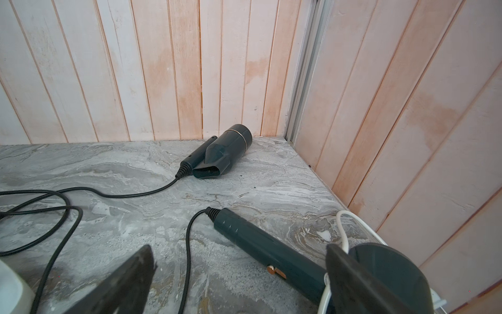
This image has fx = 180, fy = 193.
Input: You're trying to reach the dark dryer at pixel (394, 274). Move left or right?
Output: right
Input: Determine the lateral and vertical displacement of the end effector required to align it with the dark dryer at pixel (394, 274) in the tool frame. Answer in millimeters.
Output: 154 right; 91 down
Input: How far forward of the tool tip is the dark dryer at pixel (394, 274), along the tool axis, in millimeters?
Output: 47
